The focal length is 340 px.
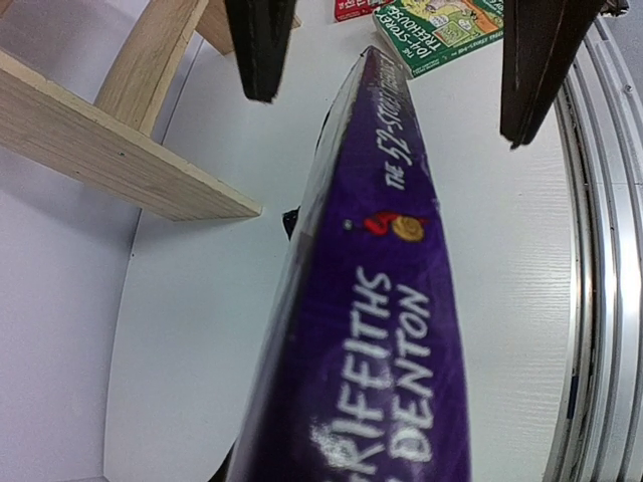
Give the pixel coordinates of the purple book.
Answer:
(382, 331)

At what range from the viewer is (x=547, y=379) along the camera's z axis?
0.830 feet

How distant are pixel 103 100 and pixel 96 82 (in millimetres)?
243

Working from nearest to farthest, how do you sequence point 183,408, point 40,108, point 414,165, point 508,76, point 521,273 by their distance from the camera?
1. point 414,165
2. point 508,76
3. point 40,108
4. point 521,273
5. point 183,408

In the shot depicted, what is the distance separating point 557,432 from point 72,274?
0.743 meters

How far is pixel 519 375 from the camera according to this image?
267 mm

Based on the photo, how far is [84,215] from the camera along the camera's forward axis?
0.546m

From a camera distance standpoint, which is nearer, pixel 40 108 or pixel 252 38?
pixel 252 38

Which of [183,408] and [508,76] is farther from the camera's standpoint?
[183,408]

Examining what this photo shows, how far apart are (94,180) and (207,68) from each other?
407mm

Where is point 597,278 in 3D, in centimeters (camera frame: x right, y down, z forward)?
(27.6, 4.2, 25.1)

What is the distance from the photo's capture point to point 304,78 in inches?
20.17

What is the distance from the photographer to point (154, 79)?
1.043 feet

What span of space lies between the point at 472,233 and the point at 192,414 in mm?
444

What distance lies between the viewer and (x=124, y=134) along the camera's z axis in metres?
0.280

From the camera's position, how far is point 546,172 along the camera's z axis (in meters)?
0.306

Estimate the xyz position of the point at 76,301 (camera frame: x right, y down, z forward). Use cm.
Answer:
(-43.8, 12.3, 52.5)

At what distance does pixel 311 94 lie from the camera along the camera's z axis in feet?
1.621
